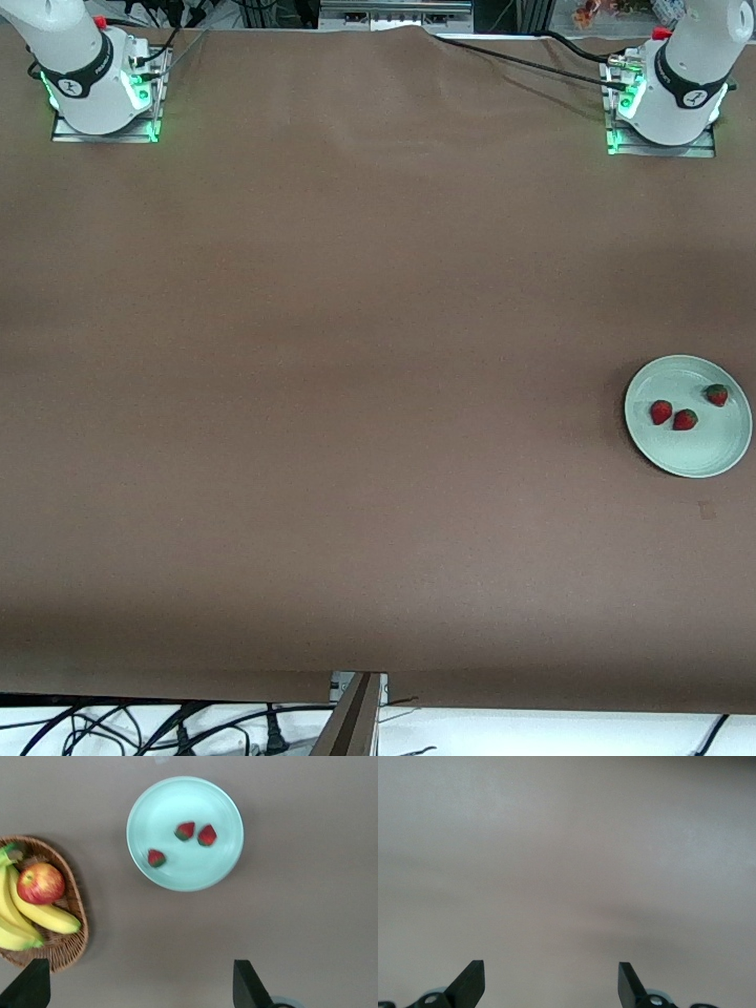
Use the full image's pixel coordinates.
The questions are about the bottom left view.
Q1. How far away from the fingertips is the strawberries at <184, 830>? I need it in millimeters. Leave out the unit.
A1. 377

